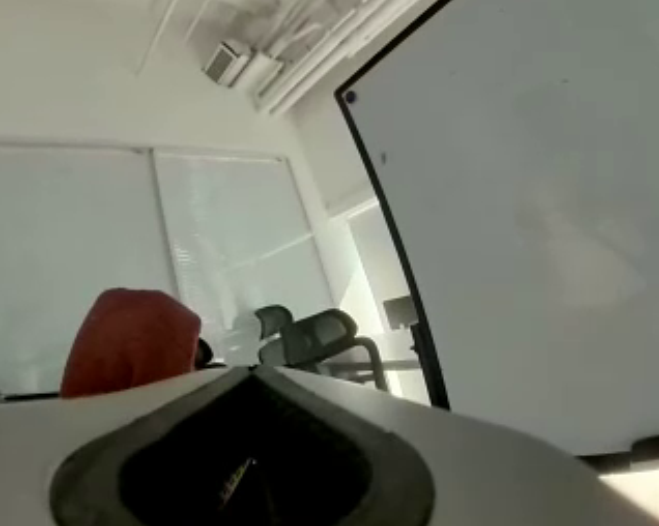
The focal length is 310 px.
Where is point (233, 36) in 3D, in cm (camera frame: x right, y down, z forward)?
(-82.2, -214.5, 239.3)

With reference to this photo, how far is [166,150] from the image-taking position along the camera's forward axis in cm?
172.1

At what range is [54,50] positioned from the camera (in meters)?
1.214

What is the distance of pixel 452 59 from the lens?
524mm

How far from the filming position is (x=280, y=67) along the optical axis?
87.19 inches

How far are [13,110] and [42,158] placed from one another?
1.177 ft

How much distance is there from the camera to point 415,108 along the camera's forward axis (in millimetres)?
602

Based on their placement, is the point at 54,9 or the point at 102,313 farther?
the point at 54,9

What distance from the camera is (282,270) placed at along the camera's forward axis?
2.193 m

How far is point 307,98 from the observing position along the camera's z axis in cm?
259.0

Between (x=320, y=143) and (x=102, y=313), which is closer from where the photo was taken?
(x=102, y=313)

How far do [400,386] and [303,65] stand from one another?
2500 mm

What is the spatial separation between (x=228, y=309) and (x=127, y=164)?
3.528 feet

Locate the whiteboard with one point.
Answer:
(622, 208)

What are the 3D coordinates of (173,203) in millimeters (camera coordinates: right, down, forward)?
(-928, -344, 1690)

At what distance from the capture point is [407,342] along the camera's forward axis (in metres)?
2.411

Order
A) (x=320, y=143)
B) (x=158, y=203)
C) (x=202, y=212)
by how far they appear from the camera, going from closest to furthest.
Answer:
(x=158, y=203) → (x=202, y=212) → (x=320, y=143)

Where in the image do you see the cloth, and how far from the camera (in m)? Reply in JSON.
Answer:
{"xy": [129, 340], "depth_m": 0.156}

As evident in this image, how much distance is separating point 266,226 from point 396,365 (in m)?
1.246
